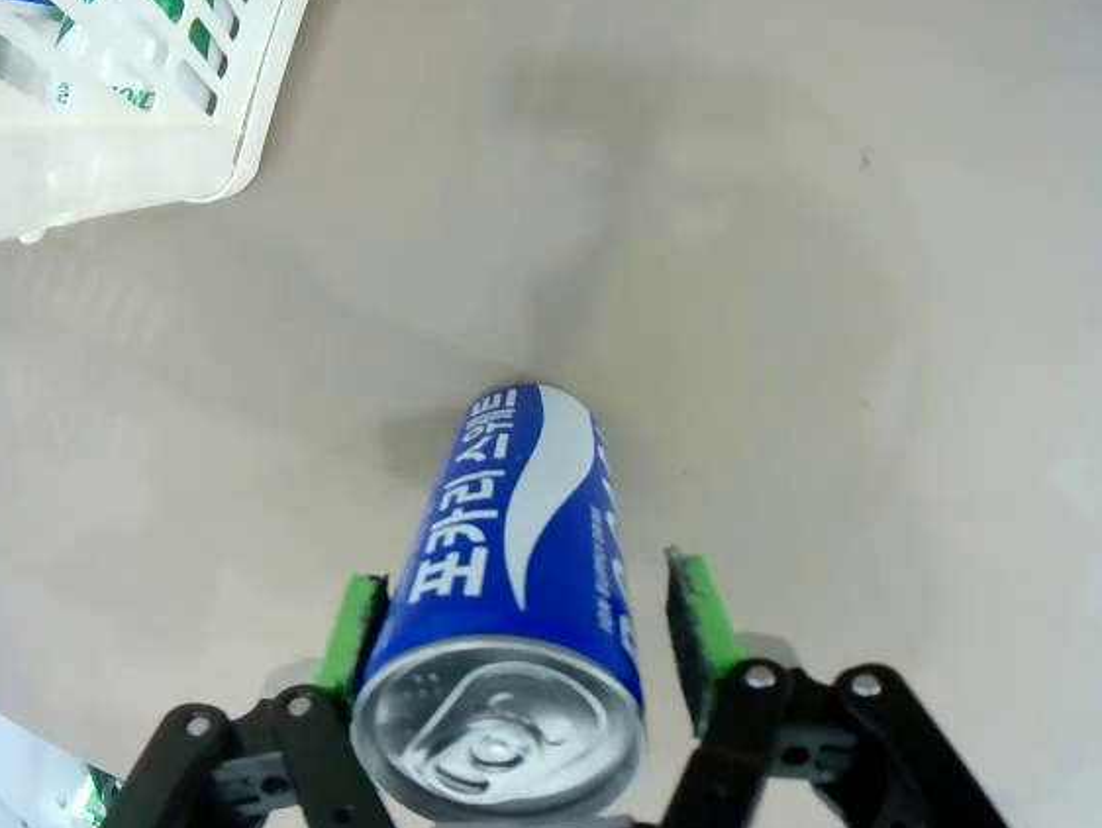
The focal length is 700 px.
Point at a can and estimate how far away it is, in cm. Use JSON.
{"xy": [499, 709], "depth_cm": 10.6}
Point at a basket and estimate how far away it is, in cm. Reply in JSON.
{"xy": [102, 61], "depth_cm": 11.5}
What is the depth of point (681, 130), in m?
0.195
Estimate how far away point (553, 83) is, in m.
0.192
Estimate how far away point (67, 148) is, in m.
0.115
